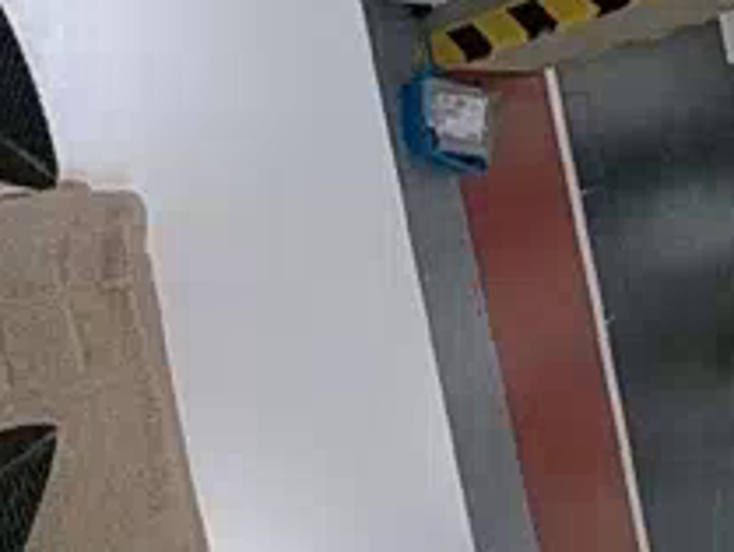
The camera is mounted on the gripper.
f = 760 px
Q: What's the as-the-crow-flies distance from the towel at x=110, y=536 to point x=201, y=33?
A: That's roughly 23.8 cm.
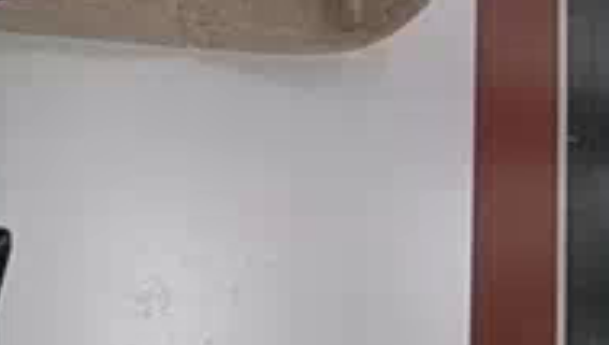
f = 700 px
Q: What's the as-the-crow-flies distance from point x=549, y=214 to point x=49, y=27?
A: That's roughly 286.5 cm.
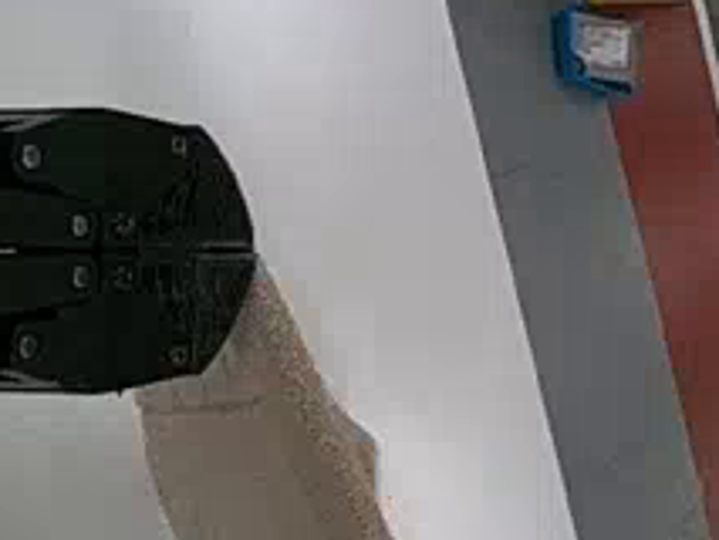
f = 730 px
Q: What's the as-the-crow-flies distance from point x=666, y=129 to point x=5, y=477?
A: That's roughly 248.1 cm.
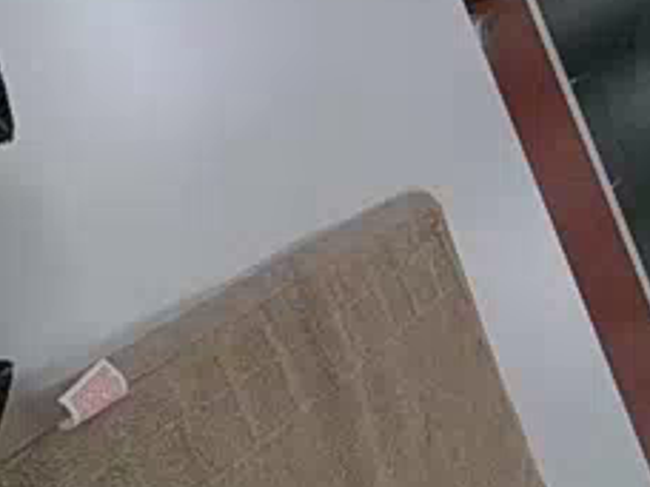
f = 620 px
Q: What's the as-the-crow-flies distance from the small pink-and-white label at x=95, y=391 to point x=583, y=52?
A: That's roughly 342.2 cm.
